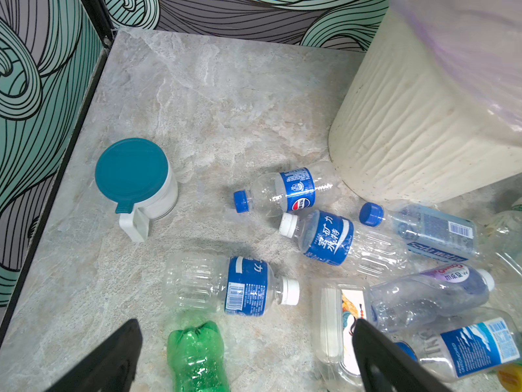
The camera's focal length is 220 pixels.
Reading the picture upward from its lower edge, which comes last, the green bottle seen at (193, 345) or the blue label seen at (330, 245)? The blue label.
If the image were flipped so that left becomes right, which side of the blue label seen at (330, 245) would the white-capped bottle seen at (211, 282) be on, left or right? Right.
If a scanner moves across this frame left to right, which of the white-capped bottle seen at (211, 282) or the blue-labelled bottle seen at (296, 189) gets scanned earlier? The white-capped bottle.
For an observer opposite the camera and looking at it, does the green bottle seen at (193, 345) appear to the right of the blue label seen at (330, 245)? Yes.
